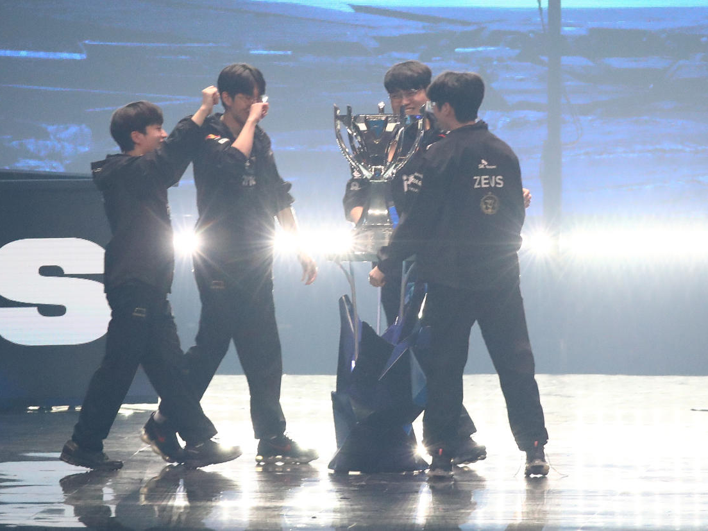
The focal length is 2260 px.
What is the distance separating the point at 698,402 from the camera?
13.2 meters

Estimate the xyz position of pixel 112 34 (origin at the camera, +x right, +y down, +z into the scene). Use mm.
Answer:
(-4107, -3933, 38411)

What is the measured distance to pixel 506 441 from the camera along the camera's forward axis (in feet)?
35.3

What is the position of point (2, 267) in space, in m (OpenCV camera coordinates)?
(-1.98, 0.01, 12.75)

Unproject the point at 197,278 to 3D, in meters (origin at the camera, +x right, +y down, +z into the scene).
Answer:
(-0.67, 0.05, 9.69)

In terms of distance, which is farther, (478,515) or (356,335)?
(356,335)

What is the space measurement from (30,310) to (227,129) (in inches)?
134

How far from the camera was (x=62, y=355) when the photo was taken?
12841 millimetres

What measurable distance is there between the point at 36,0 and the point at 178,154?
29.3 meters

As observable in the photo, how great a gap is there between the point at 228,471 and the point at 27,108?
30185 mm

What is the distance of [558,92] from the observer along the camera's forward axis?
4118 cm

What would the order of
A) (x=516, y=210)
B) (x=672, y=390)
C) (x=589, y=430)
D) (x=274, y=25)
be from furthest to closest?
(x=274, y=25)
(x=672, y=390)
(x=589, y=430)
(x=516, y=210)

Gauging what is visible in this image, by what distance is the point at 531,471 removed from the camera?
8927 mm

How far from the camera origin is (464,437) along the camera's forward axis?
964cm

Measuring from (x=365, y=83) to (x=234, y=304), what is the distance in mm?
29888

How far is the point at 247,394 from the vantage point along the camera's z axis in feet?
46.9

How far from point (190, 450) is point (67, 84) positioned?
30.2 meters

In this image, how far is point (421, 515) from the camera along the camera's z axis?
24.9ft

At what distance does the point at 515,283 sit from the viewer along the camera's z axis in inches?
358

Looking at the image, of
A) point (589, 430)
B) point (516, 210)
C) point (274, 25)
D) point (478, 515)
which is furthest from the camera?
point (274, 25)

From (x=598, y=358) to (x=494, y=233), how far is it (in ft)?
34.4

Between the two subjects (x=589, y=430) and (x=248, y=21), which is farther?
(x=248, y=21)
